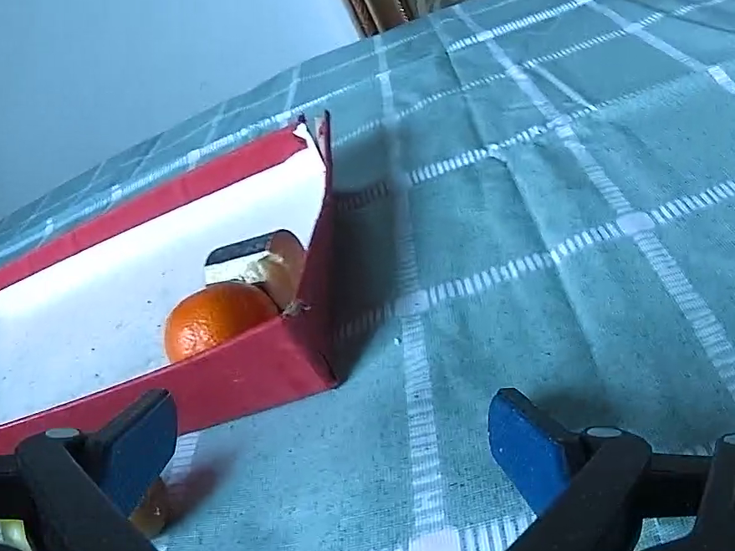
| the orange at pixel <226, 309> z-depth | 21.2 cm |
